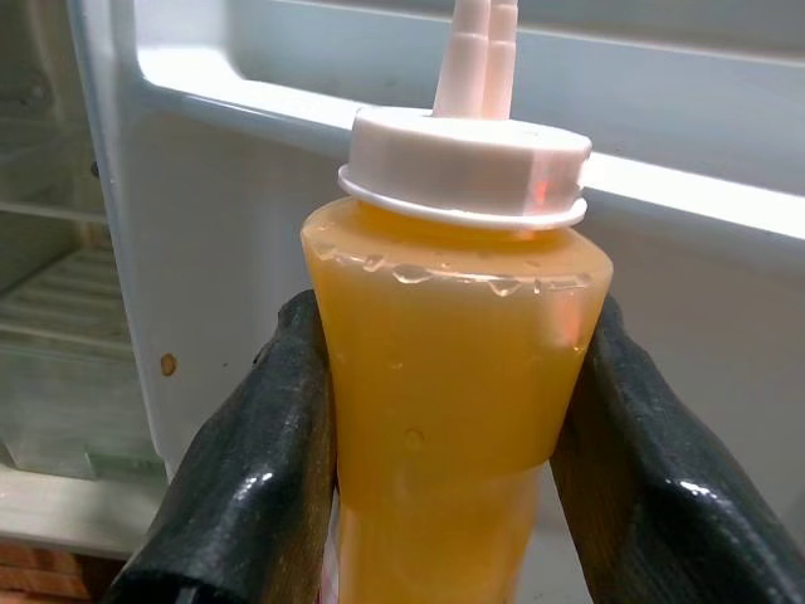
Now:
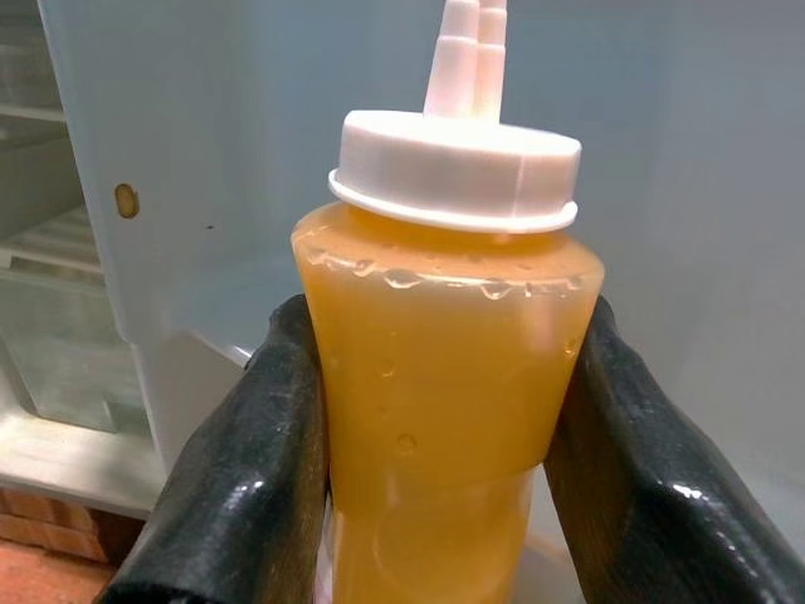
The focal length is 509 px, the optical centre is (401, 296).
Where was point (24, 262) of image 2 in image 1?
[3, 333]
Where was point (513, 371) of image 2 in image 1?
moved
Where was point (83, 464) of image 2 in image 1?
[67, 513]
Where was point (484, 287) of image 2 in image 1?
moved
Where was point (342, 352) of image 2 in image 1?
moved
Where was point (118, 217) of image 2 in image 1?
[161, 376]
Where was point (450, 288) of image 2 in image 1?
moved
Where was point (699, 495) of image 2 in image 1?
on the gripper
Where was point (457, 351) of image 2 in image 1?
moved
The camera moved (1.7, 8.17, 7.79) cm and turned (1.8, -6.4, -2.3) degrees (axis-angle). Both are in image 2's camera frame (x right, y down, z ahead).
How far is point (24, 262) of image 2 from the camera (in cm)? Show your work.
Match in image 1: (3, 333)
Lens distortion: small
With the camera's turn undone = (3, 333) rotated by (-1.8, 6.4, 2.3) degrees = (86, 332)
Shift in y = 332 − 262 = 70 px
Pixels from centre = 332 − 296 = 36 px
Depth = (focal length × move down − pixels from centre × move ahead) / shift = (509 × 8.17 − 36 × 7.79) / 70 = (4158.53 − 280.44) / 70 = 3878.09 / 70 = 55.4 cm
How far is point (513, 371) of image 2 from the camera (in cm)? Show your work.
Match in image 1: it moved, so can't triangulate
Estimated depth ≈ 6.5 cm
